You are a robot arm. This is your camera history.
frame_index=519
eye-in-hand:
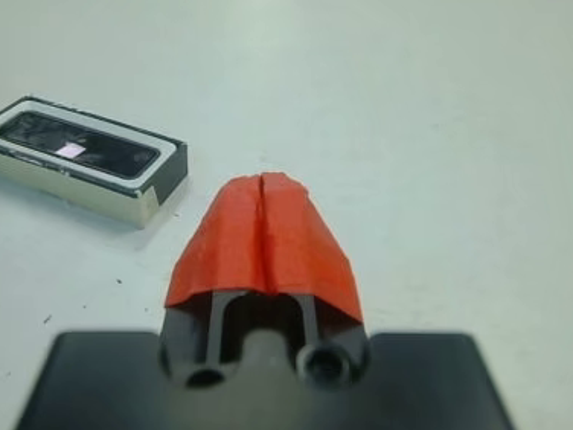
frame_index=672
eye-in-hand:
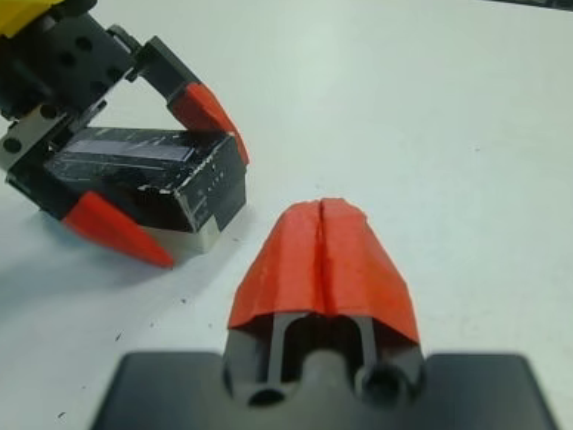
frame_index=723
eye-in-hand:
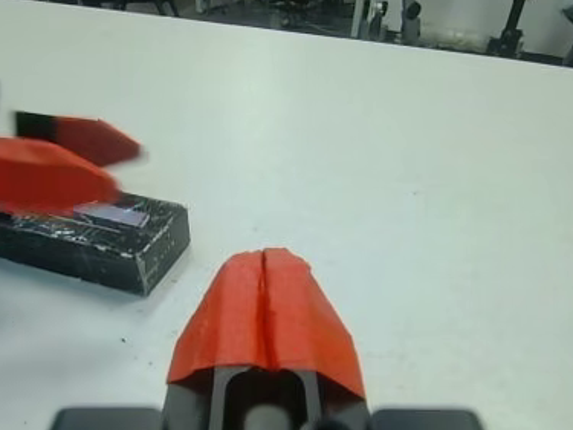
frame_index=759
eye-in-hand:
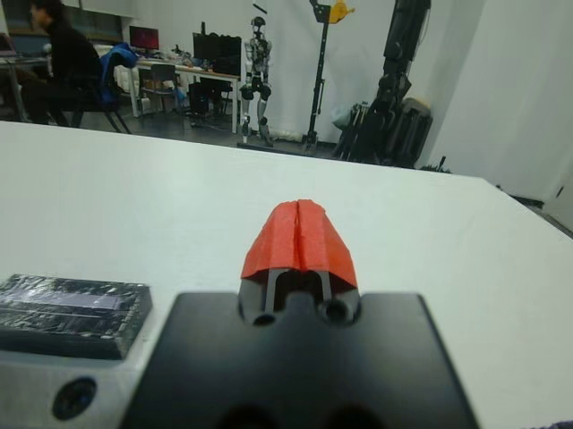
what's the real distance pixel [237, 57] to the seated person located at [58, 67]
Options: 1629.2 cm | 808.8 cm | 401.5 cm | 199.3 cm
199.3 cm
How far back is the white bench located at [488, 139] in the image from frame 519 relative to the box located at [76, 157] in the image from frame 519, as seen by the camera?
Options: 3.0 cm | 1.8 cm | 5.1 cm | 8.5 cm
8.5 cm
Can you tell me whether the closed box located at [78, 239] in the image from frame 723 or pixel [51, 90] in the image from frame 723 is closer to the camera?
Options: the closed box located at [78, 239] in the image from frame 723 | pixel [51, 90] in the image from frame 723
the closed box located at [78, 239] in the image from frame 723
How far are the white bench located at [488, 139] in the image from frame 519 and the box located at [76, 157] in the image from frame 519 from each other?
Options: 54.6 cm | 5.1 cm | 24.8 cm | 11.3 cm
24.8 cm
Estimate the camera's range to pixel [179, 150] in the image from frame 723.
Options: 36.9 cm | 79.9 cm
36.9 cm
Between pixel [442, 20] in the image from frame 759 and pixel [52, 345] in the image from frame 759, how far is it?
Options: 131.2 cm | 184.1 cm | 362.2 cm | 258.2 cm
362.2 cm
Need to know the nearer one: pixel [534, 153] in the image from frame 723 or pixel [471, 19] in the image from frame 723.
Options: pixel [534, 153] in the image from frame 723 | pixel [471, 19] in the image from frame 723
pixel [534, 153] in the image from frame 723
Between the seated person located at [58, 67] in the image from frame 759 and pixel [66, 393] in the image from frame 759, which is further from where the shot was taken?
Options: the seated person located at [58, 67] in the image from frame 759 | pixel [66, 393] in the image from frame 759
the seated person located at [58, 67] in the image from frame 759
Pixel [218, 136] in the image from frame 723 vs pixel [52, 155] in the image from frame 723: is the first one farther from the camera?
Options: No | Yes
Yes
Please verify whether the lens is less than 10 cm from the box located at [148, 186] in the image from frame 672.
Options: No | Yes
No
